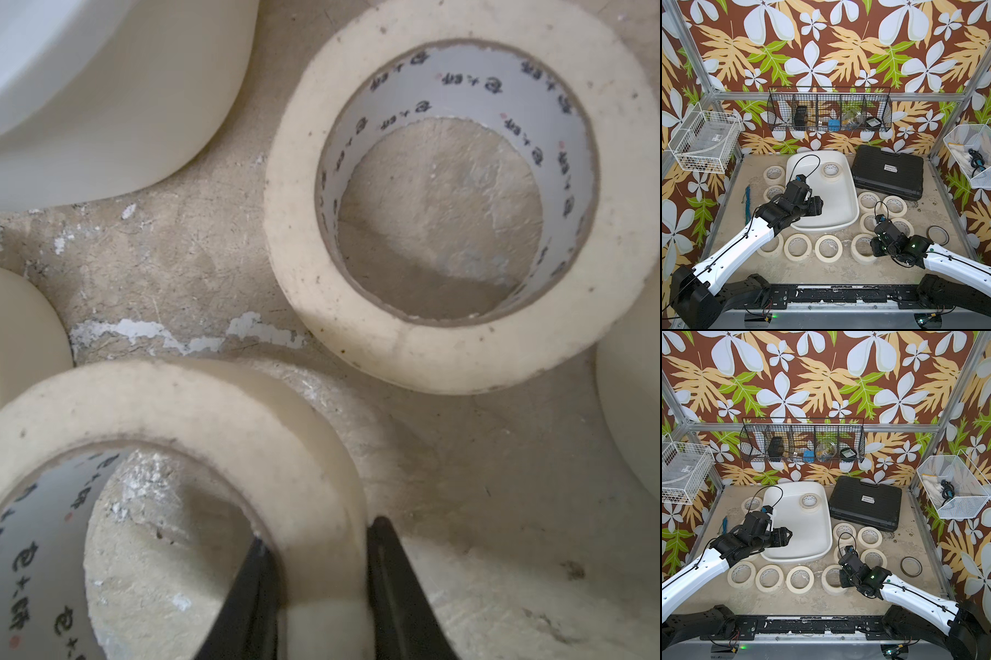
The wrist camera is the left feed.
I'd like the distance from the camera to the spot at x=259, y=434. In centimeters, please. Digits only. 8.0
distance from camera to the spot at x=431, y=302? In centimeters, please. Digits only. 14.6
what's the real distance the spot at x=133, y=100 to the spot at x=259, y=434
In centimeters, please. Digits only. 9.3
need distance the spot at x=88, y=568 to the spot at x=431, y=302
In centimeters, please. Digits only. 18.7
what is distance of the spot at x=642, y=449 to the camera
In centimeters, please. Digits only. 11.7
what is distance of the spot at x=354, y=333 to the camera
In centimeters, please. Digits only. 11.4
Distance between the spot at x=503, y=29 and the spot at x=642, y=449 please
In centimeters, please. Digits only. 12.6
